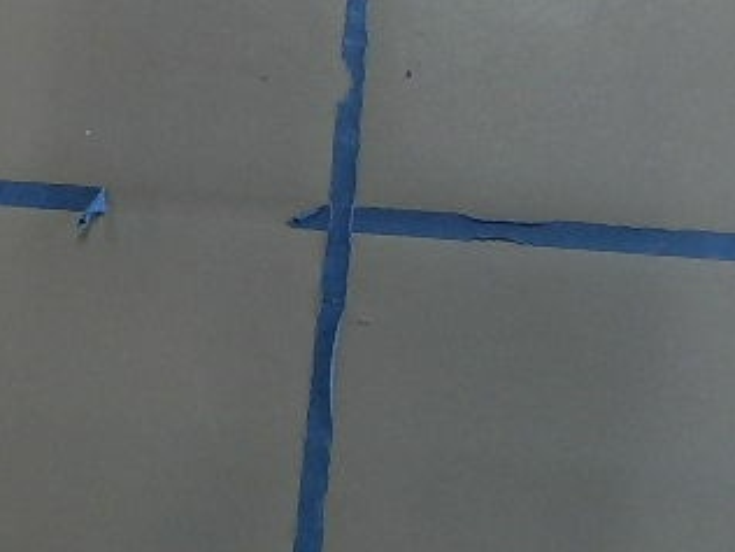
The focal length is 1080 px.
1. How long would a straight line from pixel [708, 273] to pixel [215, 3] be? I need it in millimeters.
209 millimeters
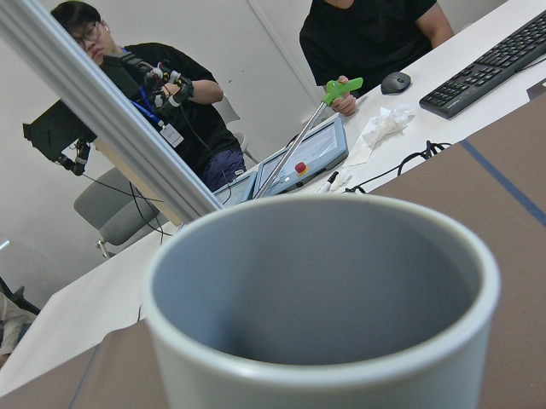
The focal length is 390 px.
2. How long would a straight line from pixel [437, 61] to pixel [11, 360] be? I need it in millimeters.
1653 millimeters
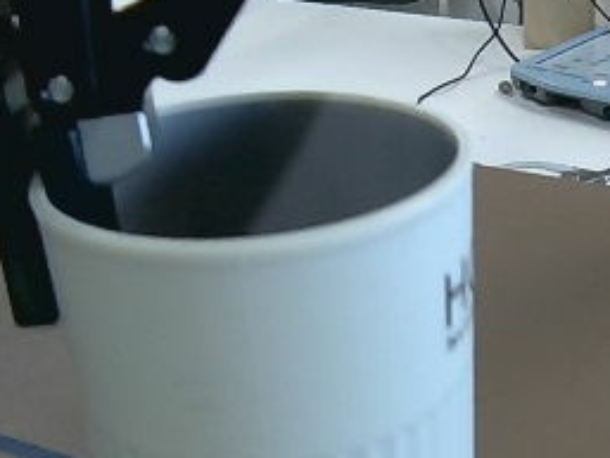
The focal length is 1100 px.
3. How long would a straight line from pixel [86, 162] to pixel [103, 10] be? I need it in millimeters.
32 millimeters
